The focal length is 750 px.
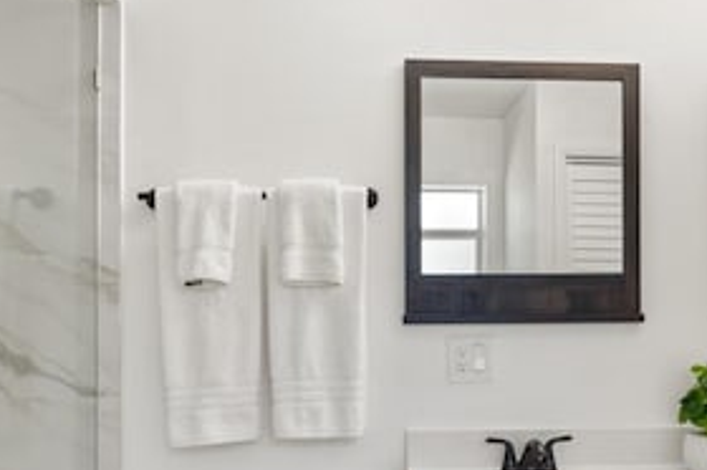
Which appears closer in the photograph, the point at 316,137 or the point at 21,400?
the point at 21,400

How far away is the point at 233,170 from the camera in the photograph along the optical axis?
6.56 ft

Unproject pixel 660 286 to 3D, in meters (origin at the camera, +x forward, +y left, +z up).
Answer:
(1.93, -0.82, -0.14)

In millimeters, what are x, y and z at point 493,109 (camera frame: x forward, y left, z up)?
(1979, -373, 318)

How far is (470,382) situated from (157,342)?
82cm

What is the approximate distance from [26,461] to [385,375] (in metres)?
0.85

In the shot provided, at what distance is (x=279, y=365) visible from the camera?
74.2 inches

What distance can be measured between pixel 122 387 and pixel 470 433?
0.91 meters

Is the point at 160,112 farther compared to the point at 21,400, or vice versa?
the point at 160,112

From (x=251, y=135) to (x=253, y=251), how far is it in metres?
0.31

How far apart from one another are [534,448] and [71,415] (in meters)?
1.14

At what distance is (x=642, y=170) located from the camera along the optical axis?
1968 mm

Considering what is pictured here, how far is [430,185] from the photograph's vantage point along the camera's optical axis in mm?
1942

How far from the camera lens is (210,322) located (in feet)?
6.20

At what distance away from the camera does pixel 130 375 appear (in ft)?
6.42

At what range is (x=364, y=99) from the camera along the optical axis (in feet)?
6.57

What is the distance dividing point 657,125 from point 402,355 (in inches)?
36.1

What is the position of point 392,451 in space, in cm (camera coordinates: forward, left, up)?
(191, -11, -57)

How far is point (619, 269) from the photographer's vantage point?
1916 millimetres

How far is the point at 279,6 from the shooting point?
2.04 metres
